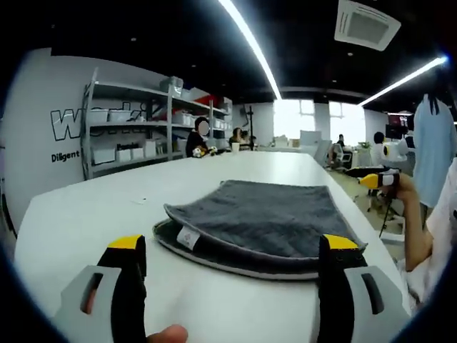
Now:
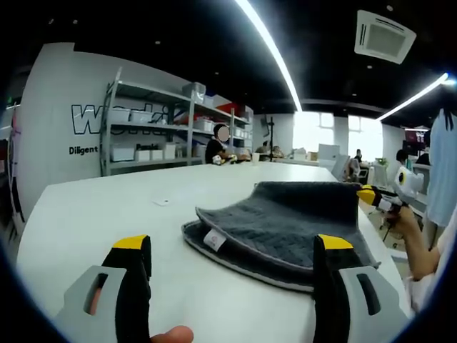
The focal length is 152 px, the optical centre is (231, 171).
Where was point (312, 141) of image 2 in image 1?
[293, 128]
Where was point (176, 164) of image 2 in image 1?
[156, 161]
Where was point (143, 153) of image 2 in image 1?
[123, 152]
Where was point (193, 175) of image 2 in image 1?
[173, 170]
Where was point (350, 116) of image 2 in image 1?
[331, 102]
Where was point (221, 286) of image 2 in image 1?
[200, 285]
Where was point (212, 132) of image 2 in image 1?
[192, 126]
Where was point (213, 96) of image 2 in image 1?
[191, 89]
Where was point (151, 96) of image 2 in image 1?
[129, 94]
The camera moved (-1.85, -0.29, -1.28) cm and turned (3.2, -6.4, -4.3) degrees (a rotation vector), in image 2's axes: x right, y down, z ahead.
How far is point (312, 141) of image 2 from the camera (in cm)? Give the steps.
Match in image 1: (293, 128)
Lens distortion: too large to triangulate
Estimated depth ≈ 533.1 cm
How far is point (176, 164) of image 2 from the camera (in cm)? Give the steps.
Match in image 1: (156, 161)
Lens distortion: too large to triangulate
Estimated depth ≈ 316.9 cm
